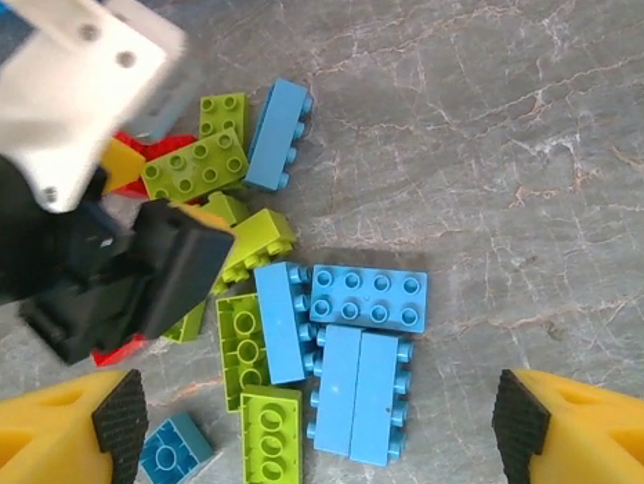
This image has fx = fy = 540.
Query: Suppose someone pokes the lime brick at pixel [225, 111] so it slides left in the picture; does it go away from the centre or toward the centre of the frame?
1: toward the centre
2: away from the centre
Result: 2
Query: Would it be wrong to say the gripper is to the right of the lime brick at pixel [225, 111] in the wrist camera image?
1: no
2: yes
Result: 1
